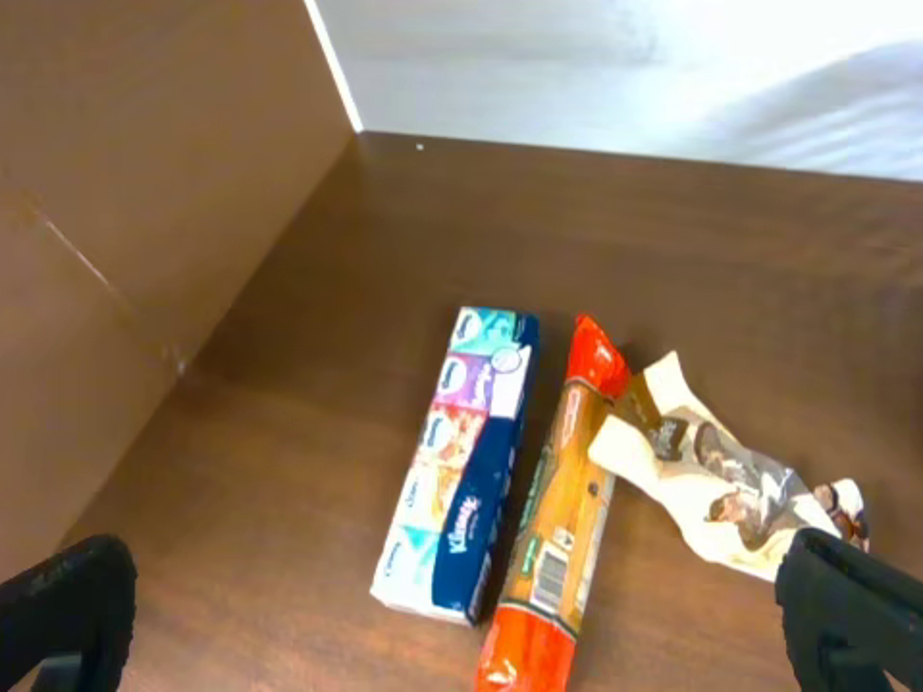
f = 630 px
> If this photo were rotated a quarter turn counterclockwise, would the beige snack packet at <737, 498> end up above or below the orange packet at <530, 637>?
above
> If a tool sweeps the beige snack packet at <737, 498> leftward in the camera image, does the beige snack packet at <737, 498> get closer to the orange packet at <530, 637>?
yes
